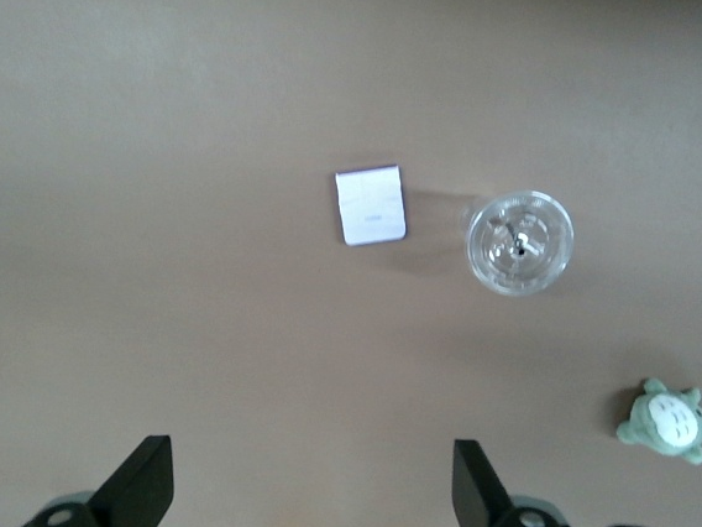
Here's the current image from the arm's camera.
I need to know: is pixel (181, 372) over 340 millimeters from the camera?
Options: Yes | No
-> Yes
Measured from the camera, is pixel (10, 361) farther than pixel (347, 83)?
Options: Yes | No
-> Yes
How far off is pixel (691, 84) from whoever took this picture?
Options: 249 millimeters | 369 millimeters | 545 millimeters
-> 545 millimeters
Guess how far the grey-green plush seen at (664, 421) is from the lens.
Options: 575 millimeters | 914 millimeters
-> 575 millimeters
